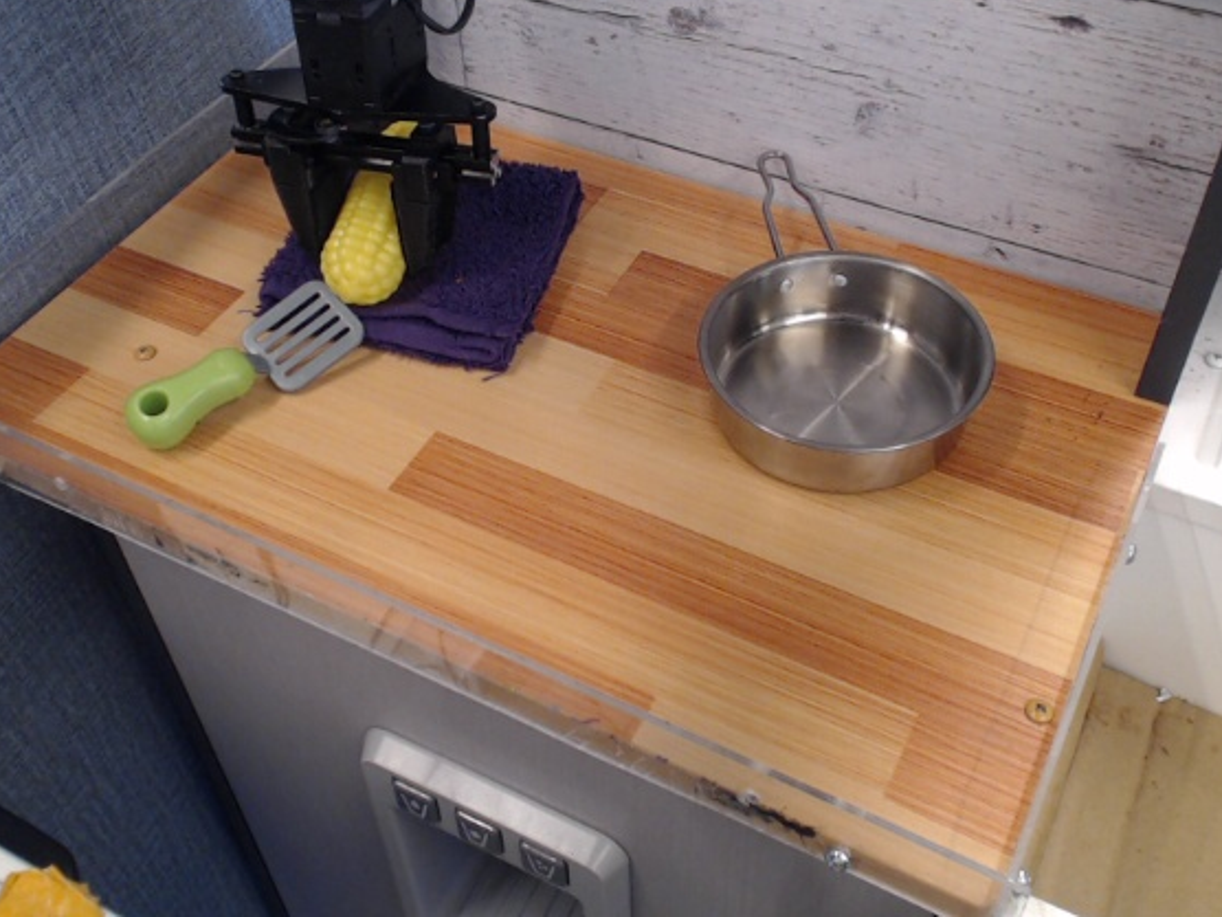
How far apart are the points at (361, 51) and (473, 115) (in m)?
0.043
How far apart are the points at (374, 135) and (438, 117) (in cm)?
3.6
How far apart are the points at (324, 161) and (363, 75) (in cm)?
4.8
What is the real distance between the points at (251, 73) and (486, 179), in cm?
9.5
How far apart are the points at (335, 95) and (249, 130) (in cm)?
4.7
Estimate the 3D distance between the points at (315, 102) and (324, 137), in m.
0.021
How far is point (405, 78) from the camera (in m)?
0.477
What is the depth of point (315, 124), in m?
0.491
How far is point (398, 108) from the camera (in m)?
0.463
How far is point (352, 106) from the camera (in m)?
0.462
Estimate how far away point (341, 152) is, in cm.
48.4
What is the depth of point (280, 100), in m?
0.470
